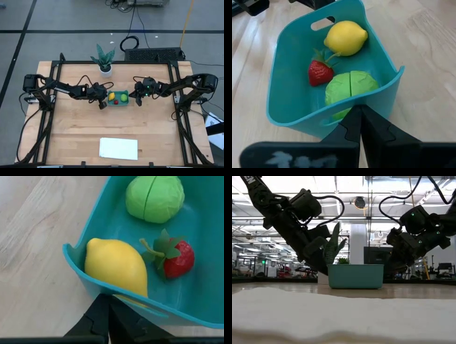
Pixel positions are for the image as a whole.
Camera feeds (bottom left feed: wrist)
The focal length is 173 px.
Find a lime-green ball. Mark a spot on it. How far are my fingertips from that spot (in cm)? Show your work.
Where the fingertips would meet: pixel (109, 303), depth ~ 11.0 cm
Lime-green ball: pixel (155, 198), depth ~ 15.0 cm
Ahead = object depth - fingertip depth = 15.0 - 11.0 = 4.0 cm
Right of the fingertips ~ 4.4 cm
Down from the fingertips ~ -8.5 cm
Distance = sqrt(ahead**2 + right**2 + down**2) = sqrt(4.0**2 + 4.4**2 + (-8.5)**2) = 10.4 cm
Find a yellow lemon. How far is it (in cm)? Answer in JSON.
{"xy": [115, 269], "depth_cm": 11.3}
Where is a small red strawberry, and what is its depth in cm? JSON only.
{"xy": [179, 260], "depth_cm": 13.6}
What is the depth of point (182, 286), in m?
0.146
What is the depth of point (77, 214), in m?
0.189
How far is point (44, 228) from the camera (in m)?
0.181
